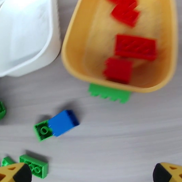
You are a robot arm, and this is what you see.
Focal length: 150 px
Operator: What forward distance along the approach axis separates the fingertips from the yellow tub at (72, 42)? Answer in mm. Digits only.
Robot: 171
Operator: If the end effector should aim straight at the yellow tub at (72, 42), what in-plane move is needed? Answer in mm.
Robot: 38 left; 72 up
